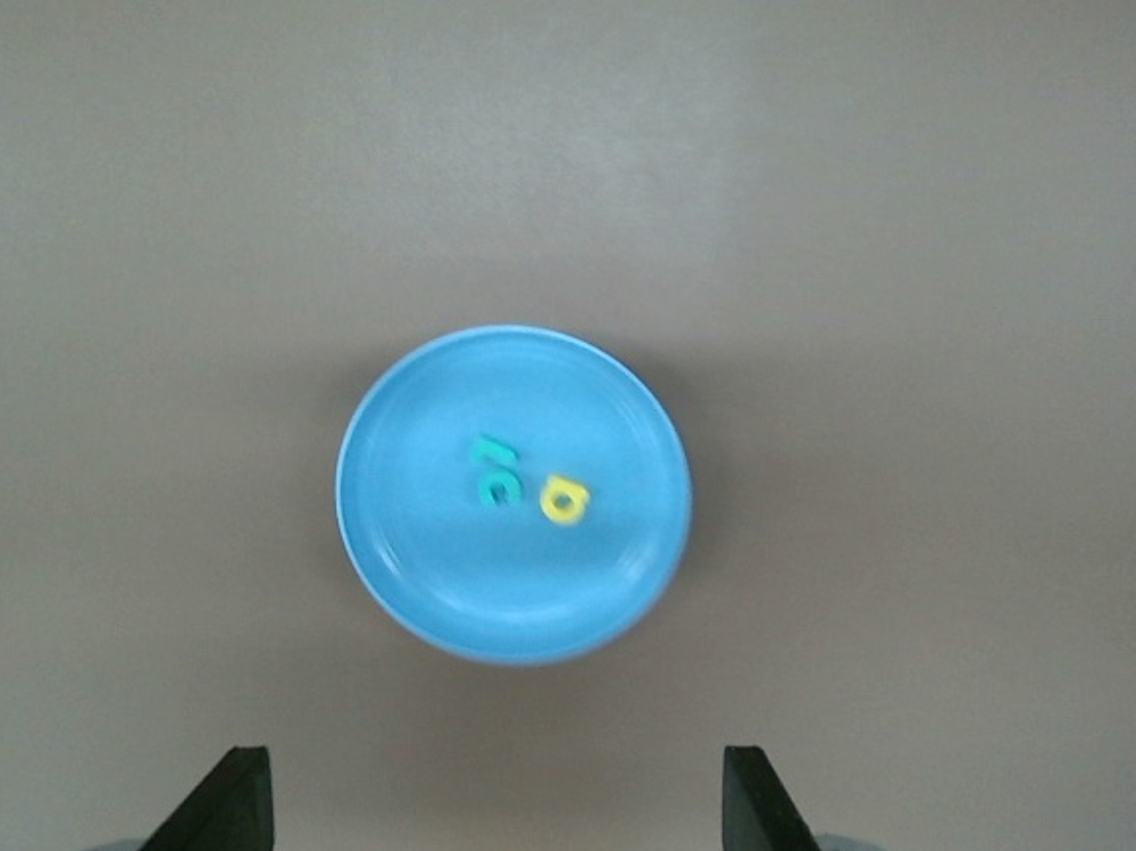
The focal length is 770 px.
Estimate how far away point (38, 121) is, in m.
0.40
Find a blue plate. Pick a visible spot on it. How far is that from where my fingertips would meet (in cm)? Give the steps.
Where the fingertips would meet: pixel (500, 763), depth ~ 16.4 cm
Blue plate: pixel (513, 489), depth ~ 44.3 cm
Ahead = object depth - fingertip depth = 44.3 - 16.4 = 27.9 cm
Right of the fingertips ~ -1.0 cm
Down from the fingertips ~ -5.3 cm
Straight-line distance = sqrt(ahead**2 + right**2 + down**2) = sqrt(27.9**2 + (-1.0)**2 + (-5.3)**2) = 28.4 cm
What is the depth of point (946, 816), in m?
0.52
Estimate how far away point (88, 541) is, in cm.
46.7
